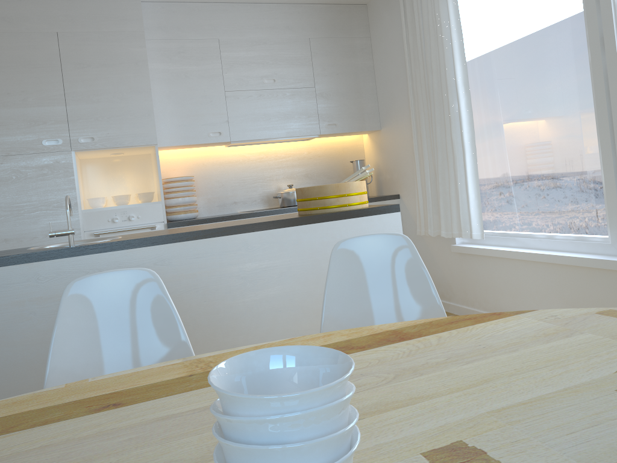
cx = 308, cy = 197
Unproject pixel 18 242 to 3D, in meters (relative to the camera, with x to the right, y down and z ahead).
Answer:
(-2.00, 0.31, 3.68)

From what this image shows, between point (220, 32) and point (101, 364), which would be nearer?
point (101, 364)

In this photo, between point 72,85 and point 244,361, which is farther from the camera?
point 72,85

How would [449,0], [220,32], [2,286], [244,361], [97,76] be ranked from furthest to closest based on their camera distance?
1. [220,32]
2. [97,76]
3. [449,0]
4. [2,286]
5. [244,361]

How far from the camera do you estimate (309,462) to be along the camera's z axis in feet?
1.61

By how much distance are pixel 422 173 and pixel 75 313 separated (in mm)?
3156

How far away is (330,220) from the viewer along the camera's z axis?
2.53 meters

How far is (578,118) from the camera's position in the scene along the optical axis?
2948 mm

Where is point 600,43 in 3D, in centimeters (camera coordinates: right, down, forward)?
(150, -79, 273)

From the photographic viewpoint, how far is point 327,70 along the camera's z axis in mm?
4720

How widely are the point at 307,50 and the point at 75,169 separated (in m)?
2.15

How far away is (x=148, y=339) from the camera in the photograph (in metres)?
1.54

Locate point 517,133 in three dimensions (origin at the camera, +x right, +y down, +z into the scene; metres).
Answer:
(1.33, -0.41, 3.40)

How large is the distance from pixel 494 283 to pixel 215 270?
2.13m

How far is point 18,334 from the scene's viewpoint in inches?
81.7

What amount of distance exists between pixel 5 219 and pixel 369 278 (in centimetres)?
299

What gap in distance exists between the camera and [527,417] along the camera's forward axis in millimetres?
716

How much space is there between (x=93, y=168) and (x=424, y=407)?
4.14 meters

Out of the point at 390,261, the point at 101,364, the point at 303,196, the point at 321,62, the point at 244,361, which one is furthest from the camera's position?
the point at 321,62

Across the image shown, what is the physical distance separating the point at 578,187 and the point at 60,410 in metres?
2.88

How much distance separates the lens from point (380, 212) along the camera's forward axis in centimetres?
262

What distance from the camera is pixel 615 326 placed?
1.06 meters

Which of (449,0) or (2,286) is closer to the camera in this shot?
(2,286)
